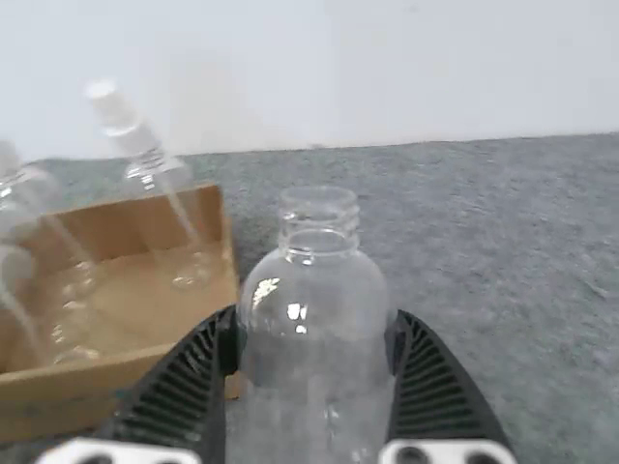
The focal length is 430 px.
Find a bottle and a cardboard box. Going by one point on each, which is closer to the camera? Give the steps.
Bottle: at (316, 319), depth ≈ 11.2 cm
Cardboard box: at (142, 314), depth ≈ 30.5 cm
Depths: 11.2 < 30.5
Closer: bottle
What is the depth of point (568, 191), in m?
0.382
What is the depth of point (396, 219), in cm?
37.0
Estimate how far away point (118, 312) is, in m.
0.308
